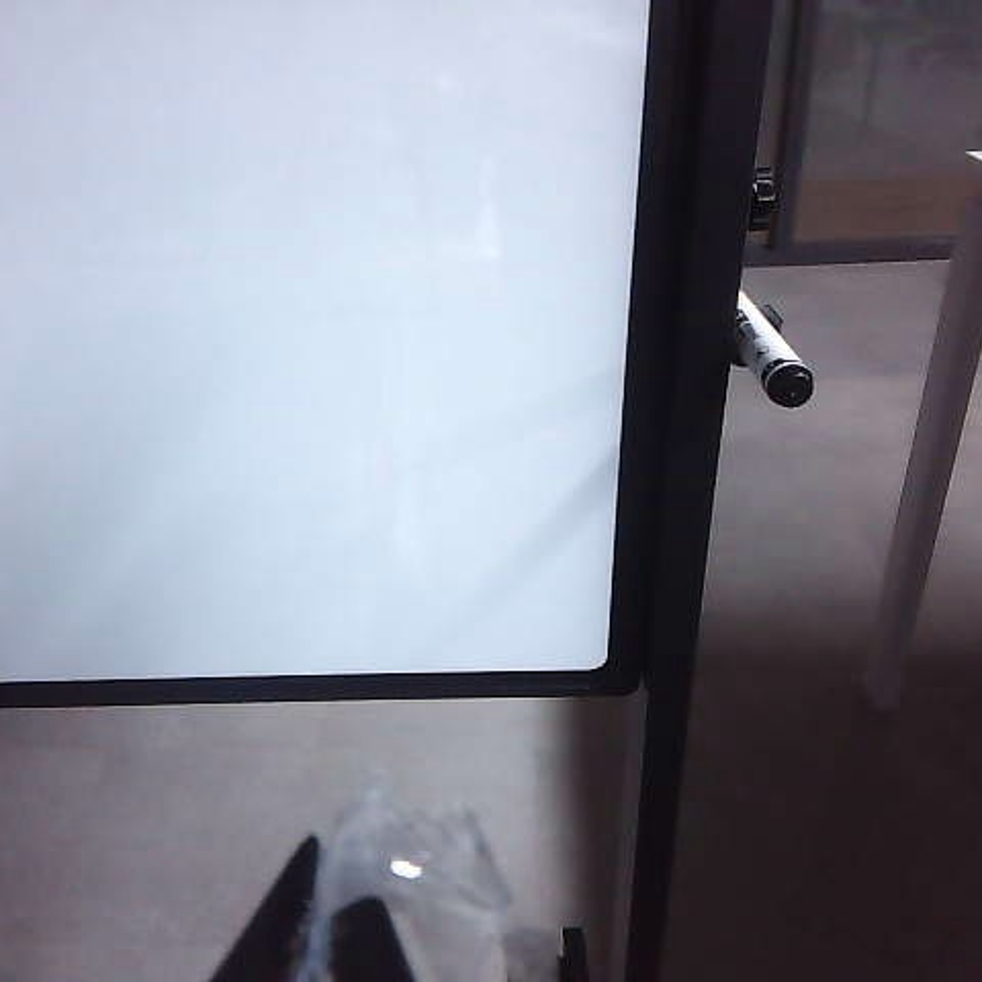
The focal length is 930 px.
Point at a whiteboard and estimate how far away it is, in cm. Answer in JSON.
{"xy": [185, 328], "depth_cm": 37.3}
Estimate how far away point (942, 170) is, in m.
2.76
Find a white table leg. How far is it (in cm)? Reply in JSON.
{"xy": [942, 410], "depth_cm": 115.6}
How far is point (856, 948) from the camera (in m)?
1.06
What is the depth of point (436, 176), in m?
0.34
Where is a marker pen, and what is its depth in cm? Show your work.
Position in the image: (774, 352)
Edges: (737, 307), (796, 407)
Size in the image = √((796 - 737)² + (407 - 307)²) = 116 px
True size ≈ 4.6 cm
Depth = focal length · true size / size in the image = 930 · 4.6 / 116 = 36.9 cm
